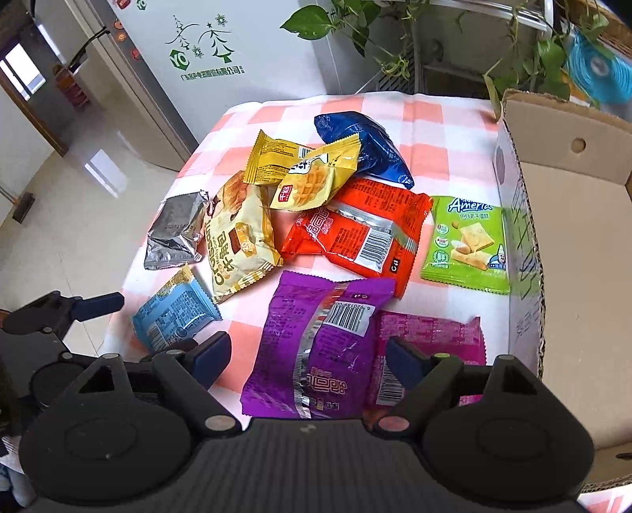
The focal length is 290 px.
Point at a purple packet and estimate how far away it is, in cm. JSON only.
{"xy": [312, 369], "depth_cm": 16.5}
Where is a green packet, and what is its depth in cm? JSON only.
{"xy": [466, 253], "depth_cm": 19.9}
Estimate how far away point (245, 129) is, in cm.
38.7
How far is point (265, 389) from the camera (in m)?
0.174
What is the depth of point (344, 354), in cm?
17.0
